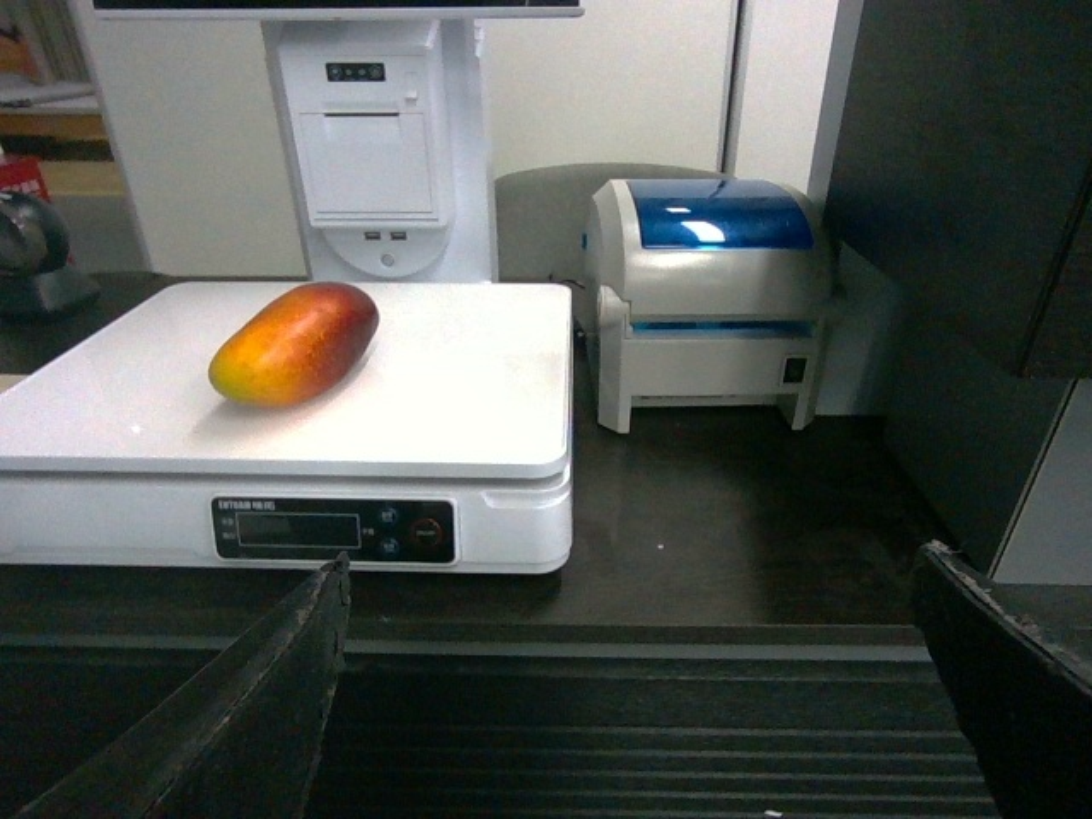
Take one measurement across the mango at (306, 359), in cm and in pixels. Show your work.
True span ~ 6.0 cm
Edge pixels: (262, 308), (332, 388)
Span in the image = sqrt((332 - 262)**2 + (388 - 308)**2) = 106 px
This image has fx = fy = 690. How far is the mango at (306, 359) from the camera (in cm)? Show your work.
Depth = focal length * true span / span in the image = 690 * 6.0 / 106 = 39.1 cm
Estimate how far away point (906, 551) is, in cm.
43.3
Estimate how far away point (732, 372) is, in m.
0.524
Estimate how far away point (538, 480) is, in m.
0.373
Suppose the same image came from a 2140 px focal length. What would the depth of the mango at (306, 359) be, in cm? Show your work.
Depth = focal length * true span / span in the image = 2140 * 6.0 / 106 = 121.1 cm
